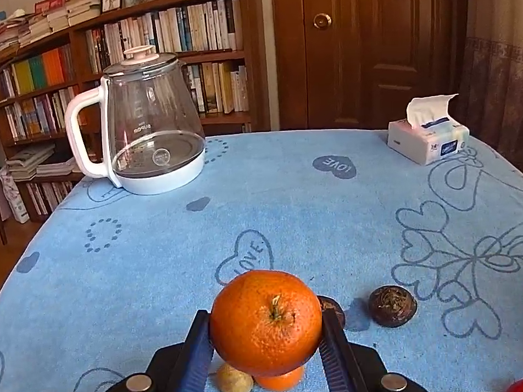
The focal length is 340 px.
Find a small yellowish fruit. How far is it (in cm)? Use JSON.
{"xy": [235, 382], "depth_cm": 21.7}
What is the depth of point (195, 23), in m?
1.12
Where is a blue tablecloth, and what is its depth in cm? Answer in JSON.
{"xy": [324, 211], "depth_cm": 40.3}
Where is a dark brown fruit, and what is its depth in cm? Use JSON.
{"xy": [391, 305], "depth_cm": 26.1}
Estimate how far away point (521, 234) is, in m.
0.34
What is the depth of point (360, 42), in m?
1.19
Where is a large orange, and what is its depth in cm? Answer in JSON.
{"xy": [265, 322], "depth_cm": 10.0}
